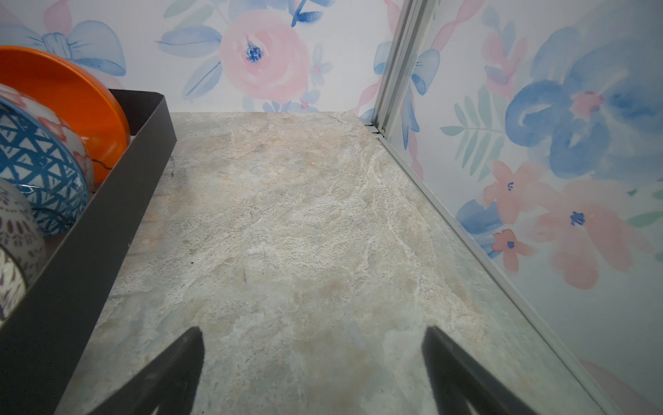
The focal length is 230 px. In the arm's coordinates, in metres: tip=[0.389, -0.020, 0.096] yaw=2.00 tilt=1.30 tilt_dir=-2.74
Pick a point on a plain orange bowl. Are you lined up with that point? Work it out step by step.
Plain orange bowl: pixel (102, 120)
Going straight down, the gripper lands at: (296, 394)
Error right in the image ≈ -0.202 m
Error up in the image ≈ 0.187 m
Image right, in the arm's axes = (cos(yaw), sin(yaw)) = (cos(2.00), sin(2.00)) = (-0.416, 0.909)
Image up, in the arm's axes = (-sin(yaw), cos(yaw)) = (-0.909, -0.416)
Move = error right × image right + error up × image up = -0.202 × (-0.416, 0.909) + 0.187 × (-0.909, -0.416) = (-0.086, -0.261) m
Target = tip + move = (0.389, -0.020) + (-0.086, -0.261) = (0.303, -0.281) m
Length of the move = √((-0.086)² + (-0.261)²) = 0.275 m
Lined up (within 0.02 m)? 0.275 ≥ 0.02, so no
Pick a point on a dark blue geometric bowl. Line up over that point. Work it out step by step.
Dark blue geometric bowl: pixel (40, 167)
Going straight down, the gripper lands at: (296, 394)
Error right in the image ≈ -0.179 m
Error up in the image ≈ 0.096 m
Image right, in the arm's axes = (cos(yaw), sin(yaw)) = (cos(2.00), sin(2.00)) = (-0.416, 0.909)
Image up, in the arm's axes = (-sin(yaw), cos(yaw)) = (-0.909, -0.416)
Move = error right × image right + error up × image up = -0.179 × (-0.416, 0.909) + 0.096 × (-0.909, -0.416) = (-0.013, -0.203) m
Target = tip + move = (0.389, -0.020) + (-0.013, -0.203) = (0.376, -0.223) m
Length of the move = √((-0.013)² + (-0.203)²) = 0.203 m
Lined up before the move (within 0.02 m)? 0.203 ≥ 0.02, so no
